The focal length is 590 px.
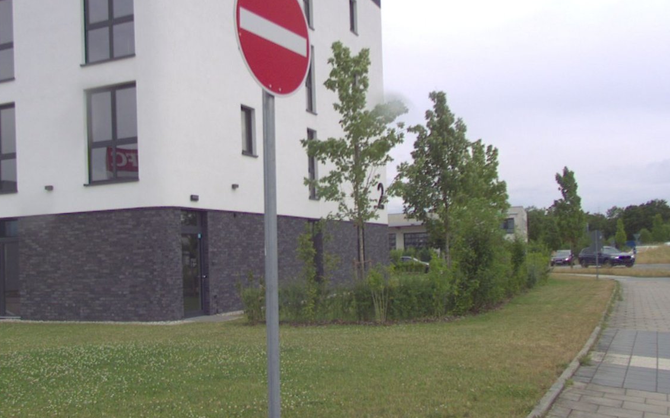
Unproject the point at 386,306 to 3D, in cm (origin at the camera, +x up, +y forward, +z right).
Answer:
(-197, 1242, 103)

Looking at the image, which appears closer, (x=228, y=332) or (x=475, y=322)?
(x=228, y=332)

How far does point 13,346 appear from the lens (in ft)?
34.1

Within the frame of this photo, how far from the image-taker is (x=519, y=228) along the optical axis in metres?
21.6

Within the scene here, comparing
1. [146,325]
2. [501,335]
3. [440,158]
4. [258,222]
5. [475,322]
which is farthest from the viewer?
[440,158]

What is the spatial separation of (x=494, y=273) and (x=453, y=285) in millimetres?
1732

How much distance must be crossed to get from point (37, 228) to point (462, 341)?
1189cm

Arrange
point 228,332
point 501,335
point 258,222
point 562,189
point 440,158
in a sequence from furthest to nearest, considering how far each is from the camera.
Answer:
point 562,189, point 440,158, point 258,222, point 228,332, point 501,335

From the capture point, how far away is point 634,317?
1412 cm

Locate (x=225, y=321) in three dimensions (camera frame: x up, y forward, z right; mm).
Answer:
(-2785, 14719, -2781)

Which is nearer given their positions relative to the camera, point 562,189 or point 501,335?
point 501,335

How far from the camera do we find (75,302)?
14.9 metres

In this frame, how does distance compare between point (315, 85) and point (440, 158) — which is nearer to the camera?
point (315, 85)

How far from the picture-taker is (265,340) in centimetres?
1012

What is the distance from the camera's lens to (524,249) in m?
21.4

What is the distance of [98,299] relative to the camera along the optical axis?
1477cm

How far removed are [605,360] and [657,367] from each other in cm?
58

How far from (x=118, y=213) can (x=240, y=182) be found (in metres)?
4.13

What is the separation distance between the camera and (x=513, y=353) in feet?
27.6

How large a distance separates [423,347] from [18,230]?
1223 centimetres

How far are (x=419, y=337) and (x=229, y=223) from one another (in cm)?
854

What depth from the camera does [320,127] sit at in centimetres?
2312

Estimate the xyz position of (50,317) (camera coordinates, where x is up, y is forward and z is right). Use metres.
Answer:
(-2.87, 15.16, -7.80)
